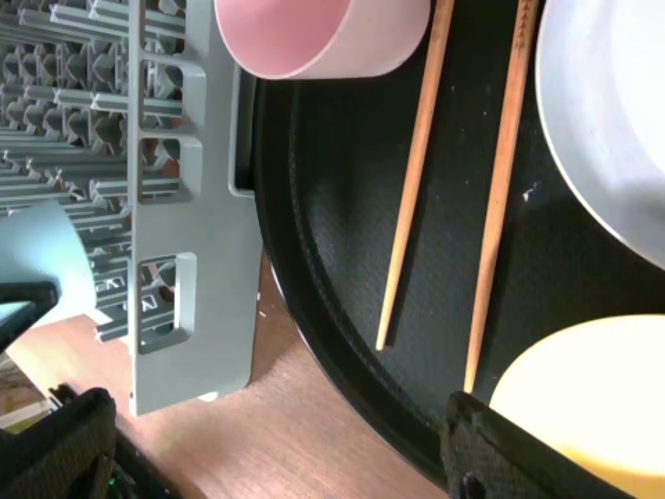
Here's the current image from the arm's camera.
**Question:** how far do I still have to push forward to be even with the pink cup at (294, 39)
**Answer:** 6.0 in

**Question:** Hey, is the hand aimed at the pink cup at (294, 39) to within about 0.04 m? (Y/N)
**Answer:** N

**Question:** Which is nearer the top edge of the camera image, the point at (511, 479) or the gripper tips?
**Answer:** the gripper tips

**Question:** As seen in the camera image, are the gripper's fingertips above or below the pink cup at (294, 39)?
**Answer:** below

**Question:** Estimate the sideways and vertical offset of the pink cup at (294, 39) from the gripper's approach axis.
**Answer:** right: 0.3 in, up: 2.9 in

